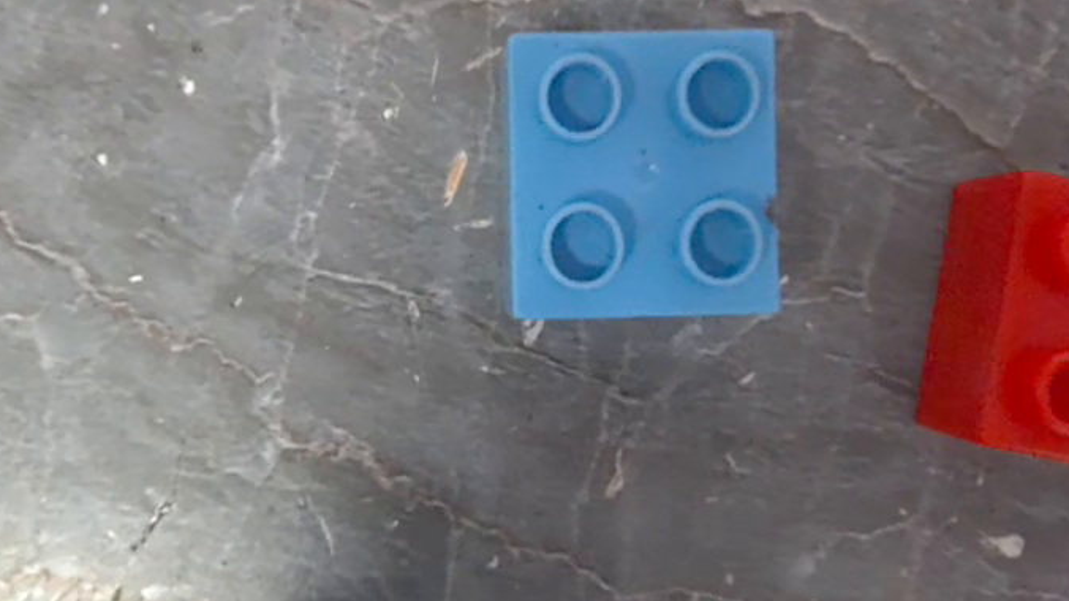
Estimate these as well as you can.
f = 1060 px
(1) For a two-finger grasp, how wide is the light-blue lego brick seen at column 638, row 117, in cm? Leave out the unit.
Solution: 3.2
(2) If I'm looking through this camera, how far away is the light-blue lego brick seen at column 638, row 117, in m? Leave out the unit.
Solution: 0.125
